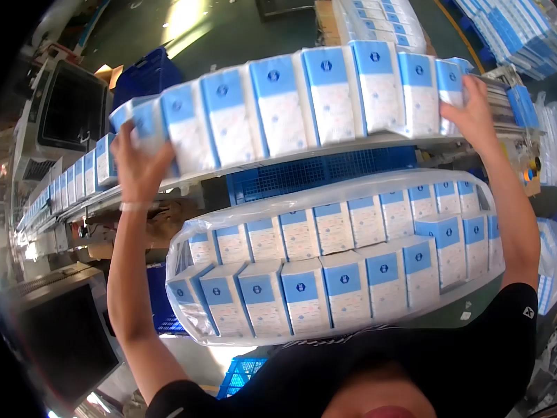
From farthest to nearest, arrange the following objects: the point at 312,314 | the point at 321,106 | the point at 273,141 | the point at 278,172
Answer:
the point at 278,172 > the point at 312,314 > the point at 273,141 > the point at 321,106

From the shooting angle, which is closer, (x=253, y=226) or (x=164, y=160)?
(x=164, y=160)

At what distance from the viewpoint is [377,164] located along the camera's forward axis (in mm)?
783

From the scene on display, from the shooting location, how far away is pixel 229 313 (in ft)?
1.035

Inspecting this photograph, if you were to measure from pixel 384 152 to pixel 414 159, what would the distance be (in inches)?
5.82

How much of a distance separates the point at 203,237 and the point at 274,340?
0.768ft

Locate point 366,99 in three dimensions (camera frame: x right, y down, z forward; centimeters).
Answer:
(10.3, -13.5, 22.0)

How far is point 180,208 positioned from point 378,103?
2.846 ft

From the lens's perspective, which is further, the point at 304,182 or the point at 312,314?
the point at 304,182

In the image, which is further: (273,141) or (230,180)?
(230,180)

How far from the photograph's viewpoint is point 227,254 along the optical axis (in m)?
0.406

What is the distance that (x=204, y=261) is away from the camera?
0.408 meters

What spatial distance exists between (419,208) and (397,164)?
49.0 centimetres

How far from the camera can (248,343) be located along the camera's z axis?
29.9 cm

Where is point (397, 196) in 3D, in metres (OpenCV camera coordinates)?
(0.229, -0.026, 0.367)

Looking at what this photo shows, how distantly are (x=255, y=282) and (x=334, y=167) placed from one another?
0.621 m

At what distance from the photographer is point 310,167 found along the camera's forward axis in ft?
2.684

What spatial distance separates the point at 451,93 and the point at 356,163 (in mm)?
600

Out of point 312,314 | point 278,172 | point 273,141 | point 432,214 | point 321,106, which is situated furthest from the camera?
point 278,172

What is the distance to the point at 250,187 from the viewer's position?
2.780 feet

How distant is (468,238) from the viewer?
26.2cm

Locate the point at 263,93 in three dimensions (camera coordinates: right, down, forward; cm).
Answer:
(-2.0, -13.2, 22.0)

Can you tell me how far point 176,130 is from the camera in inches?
9.64
